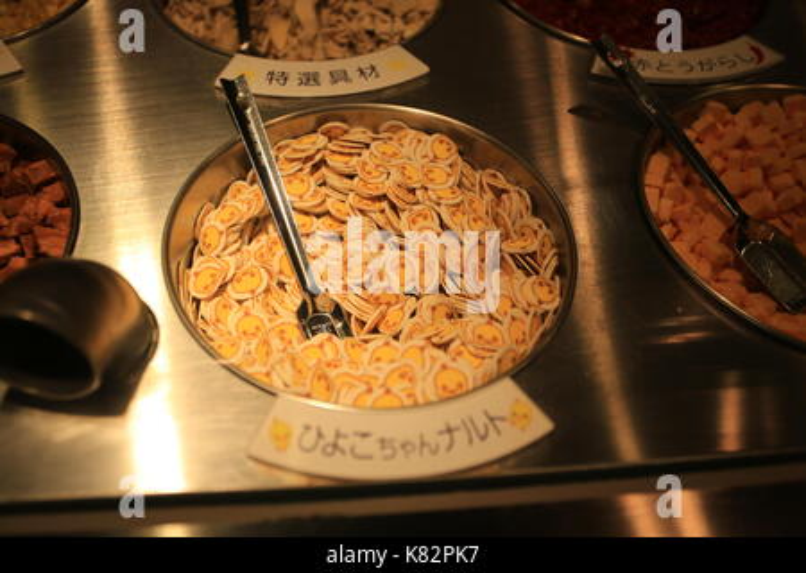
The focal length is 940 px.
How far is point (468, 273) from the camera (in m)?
0.56
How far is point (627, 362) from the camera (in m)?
0.52
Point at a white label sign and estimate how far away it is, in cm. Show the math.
Pixel: (400, 436)
Opposite edges: (249, 450), (550, 425)
Span in the image = √((550 - 249)² + (450 - 425)²) = 302 px
Real span ≈ 15.2 cm
Depth = focal length · real span / span in the image = 940 · 15.2 / 302 = 47.3 cm
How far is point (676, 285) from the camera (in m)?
0.55
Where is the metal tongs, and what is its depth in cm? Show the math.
Pixel: (282, 213)
Opposite edges: (228, 79), (339, 337)
Span in the image = √((339 - 228)² + (337 - 79)²) = 281 px
Real span ≈ 16.3 cm
Depth = focal length · real span / span in the image = 940 · 16.3 / 281 = 54.5 cm
